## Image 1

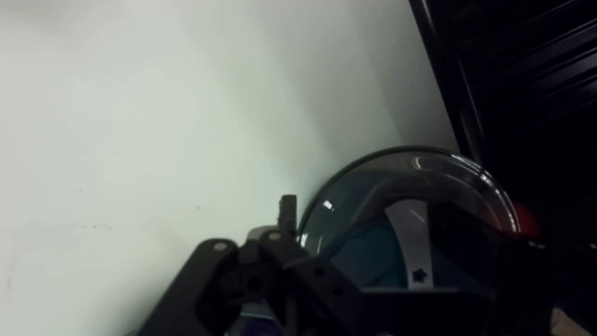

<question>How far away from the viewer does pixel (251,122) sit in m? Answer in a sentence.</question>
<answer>I'd say 0.224 m.</answer>
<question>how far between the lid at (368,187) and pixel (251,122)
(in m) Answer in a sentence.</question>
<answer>I'd say 0.093 m.</answer>
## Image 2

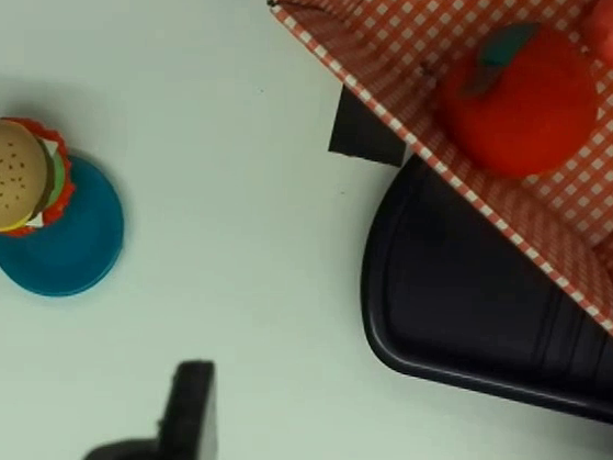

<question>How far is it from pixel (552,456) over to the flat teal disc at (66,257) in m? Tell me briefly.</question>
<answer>Around 0.364 m, point to point.</answer>
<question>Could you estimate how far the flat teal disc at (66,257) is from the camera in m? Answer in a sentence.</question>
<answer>Its depth is about 0.566 m.</answer>
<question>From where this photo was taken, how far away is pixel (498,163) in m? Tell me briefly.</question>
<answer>0.454 m, roughly.</answer>
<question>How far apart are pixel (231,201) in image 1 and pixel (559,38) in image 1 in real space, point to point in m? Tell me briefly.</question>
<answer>About 0.235 m, straight-line.</answer>
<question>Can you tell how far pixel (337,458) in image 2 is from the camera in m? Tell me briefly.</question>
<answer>Around 0.568 m.</answer>
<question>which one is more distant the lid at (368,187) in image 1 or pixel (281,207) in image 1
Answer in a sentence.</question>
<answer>The lid at (368,187) in image 1 is farther.</answer>
